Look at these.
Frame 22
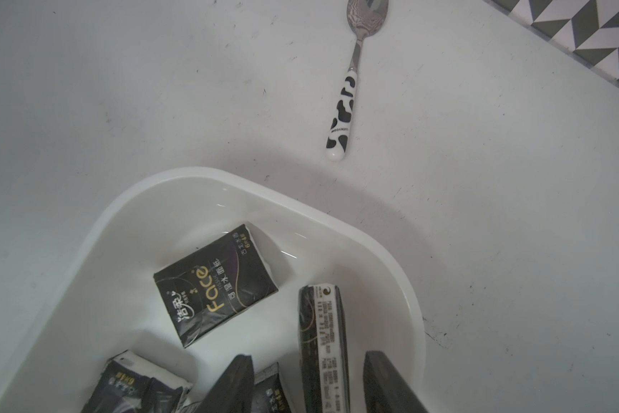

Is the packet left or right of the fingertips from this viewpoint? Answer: Left.
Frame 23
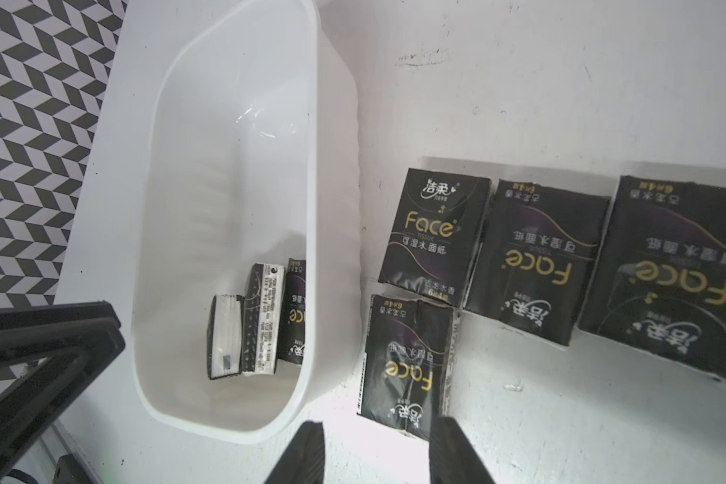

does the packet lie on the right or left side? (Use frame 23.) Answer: Right.
